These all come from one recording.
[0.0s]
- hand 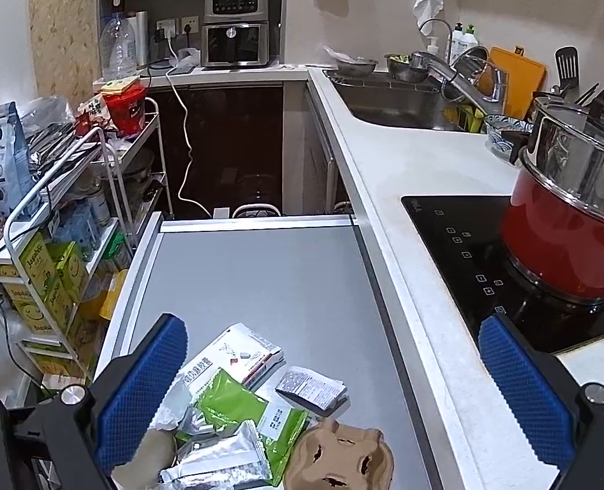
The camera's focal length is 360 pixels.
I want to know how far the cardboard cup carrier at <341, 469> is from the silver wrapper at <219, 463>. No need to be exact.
0.12m
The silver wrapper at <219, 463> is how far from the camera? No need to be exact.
0.30m
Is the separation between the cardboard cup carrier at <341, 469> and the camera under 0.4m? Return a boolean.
True
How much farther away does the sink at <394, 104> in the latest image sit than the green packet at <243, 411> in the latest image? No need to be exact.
0.84m
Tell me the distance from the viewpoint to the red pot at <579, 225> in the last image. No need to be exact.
0.28m
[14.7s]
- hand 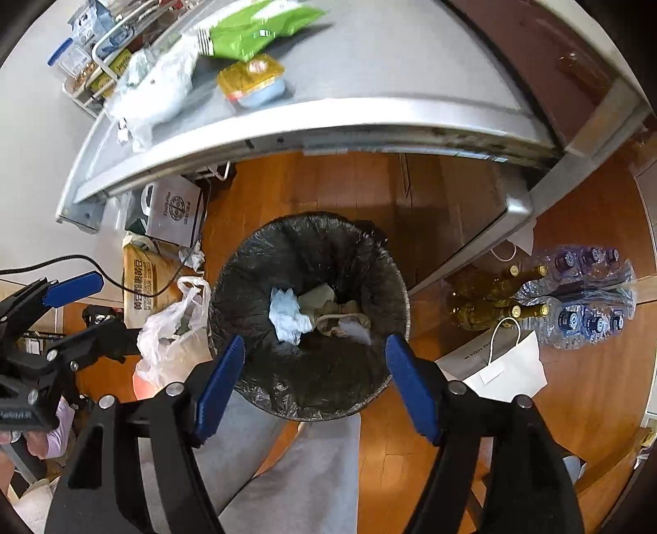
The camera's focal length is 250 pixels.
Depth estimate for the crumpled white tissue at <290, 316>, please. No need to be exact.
0.47m
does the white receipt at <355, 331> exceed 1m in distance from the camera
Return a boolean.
False
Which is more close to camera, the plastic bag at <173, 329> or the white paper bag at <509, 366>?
The white paper bag
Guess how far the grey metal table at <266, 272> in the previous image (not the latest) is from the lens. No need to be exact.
0.56m
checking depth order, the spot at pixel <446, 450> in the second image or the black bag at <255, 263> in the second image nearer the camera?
The spot at pixel <446, 450> in the second image
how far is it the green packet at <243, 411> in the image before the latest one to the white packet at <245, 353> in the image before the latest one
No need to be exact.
0.08m
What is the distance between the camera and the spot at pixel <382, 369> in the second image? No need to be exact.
0.31m
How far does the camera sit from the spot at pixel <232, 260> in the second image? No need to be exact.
0.35m
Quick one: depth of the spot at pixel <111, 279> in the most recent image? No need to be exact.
0.57m
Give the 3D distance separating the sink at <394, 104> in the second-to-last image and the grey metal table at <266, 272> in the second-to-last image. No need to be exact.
0.92m
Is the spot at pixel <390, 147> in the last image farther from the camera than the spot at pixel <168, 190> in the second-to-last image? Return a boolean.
False
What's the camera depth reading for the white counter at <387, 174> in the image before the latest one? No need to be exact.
0.56m
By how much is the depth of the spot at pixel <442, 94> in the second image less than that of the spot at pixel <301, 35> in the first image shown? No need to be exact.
1.12m
